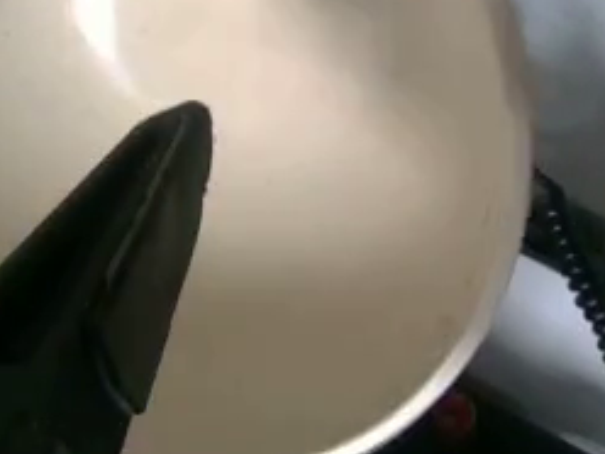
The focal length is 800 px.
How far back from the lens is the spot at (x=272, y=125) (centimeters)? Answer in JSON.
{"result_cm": 17.2}
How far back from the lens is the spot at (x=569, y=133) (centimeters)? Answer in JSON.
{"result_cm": 63.5}
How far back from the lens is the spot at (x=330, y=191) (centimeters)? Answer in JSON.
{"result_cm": 17.1}
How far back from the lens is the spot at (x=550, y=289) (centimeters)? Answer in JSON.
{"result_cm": 47.4}
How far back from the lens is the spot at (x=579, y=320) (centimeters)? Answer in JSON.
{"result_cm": 46.6}
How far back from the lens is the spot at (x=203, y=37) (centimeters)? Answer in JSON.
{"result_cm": 16.7}
